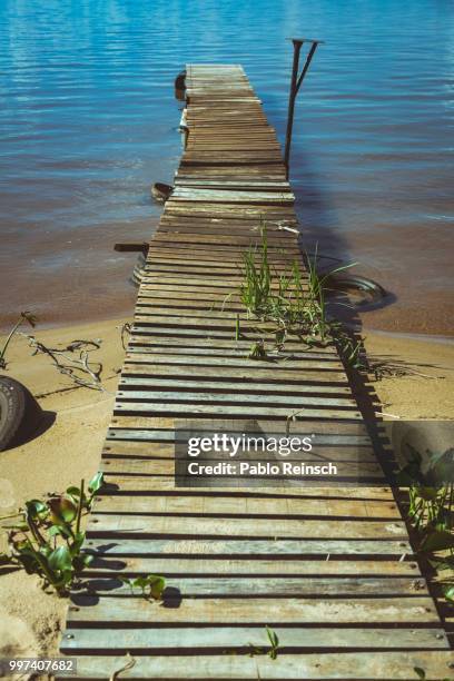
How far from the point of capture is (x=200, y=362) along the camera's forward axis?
569cm

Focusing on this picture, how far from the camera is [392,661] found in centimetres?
340

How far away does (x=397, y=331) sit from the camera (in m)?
8.64

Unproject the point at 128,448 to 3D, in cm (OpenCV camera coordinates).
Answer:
(-64, 71, 469)

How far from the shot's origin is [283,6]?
190 ft

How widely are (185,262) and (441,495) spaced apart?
3.94 metres

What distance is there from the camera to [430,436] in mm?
5473

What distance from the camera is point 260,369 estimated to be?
5.64m

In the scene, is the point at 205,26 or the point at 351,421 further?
the point at 205,26

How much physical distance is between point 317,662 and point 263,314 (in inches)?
142

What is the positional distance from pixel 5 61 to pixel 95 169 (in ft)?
57.5

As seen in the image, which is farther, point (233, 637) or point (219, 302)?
point (219, 302)

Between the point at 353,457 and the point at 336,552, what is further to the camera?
the point at 353,457

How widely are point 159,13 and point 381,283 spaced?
163 ft

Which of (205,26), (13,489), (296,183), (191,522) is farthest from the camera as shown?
(205,26)

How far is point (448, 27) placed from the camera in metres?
42.1

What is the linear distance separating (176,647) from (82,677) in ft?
1.46

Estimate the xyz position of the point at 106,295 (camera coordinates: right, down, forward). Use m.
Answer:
(-1.62, -0.61, 9.67)

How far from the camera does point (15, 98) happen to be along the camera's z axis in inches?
912

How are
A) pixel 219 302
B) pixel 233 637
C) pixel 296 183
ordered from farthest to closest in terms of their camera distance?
pixel 296 183
pixel 219 302
pixel 233 637

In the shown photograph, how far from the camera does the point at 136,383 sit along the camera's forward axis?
5.36m

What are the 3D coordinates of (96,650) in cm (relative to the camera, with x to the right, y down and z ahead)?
(-62, 147, 341)

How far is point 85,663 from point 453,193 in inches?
502
